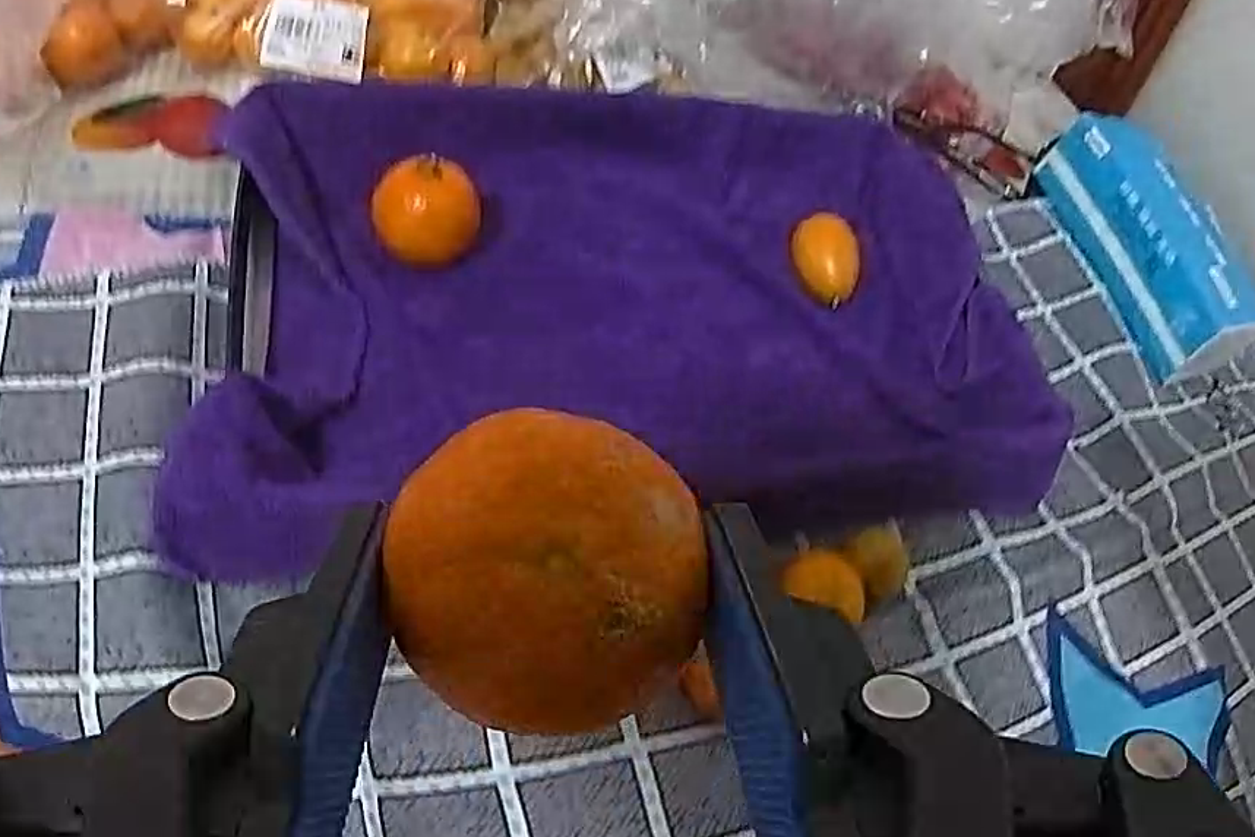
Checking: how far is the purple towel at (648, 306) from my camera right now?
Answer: 372mm
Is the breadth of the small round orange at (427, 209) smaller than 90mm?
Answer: yes
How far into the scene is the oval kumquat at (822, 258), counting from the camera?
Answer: 384mm
